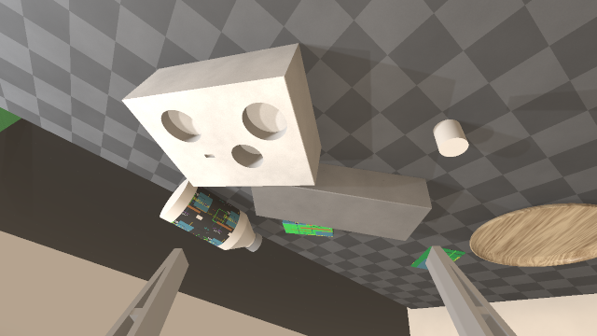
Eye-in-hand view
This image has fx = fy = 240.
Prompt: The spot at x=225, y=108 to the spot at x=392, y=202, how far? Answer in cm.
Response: 18.9

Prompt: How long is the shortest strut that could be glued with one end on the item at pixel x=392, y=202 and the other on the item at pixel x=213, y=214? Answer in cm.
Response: 5.7

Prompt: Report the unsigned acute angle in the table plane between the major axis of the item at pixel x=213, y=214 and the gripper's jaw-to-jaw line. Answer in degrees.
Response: 47

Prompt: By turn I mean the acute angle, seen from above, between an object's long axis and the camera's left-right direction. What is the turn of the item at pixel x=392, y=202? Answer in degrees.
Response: 2

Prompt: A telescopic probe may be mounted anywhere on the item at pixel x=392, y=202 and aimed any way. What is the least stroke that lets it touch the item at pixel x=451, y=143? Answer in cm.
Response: 5.9

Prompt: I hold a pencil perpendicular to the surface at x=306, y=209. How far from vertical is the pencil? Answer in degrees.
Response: 0

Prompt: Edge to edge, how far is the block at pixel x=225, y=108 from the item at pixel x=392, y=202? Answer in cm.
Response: 0.5

